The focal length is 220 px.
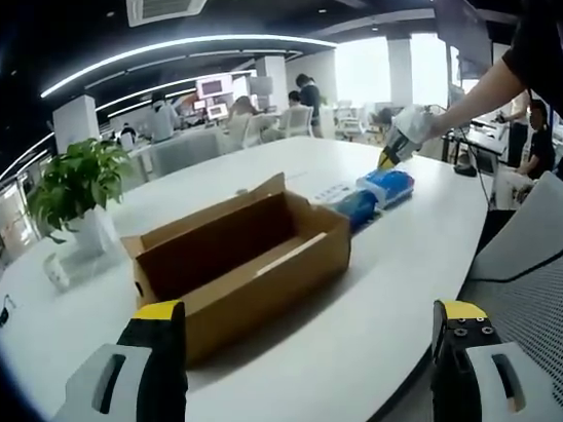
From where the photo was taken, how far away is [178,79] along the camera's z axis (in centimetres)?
512.9

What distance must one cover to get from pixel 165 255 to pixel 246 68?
24.273ft

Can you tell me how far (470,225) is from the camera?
0.343 metres

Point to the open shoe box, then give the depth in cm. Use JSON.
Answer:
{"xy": [238, 260], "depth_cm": 37.2}

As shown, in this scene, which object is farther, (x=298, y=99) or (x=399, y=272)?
(x=298, y=99)

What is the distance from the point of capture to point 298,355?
0.212 m

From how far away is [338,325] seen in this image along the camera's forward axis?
23.8 cm

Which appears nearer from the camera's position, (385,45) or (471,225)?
(471,225)

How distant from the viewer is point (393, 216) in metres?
0.430

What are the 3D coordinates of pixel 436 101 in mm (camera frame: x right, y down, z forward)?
(3293, -2444, 3407)

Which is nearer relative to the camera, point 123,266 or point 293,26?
point 123,266

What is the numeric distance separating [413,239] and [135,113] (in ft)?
23.008

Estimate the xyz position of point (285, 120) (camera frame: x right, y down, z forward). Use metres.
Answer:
(0.031, -1.353, 3.074)

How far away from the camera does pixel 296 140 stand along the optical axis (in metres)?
1.270

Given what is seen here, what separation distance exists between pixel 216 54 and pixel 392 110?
4736 millimetres

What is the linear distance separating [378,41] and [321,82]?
2.122 m

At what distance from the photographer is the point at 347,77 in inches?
186.63

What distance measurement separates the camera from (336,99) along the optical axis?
5240mm
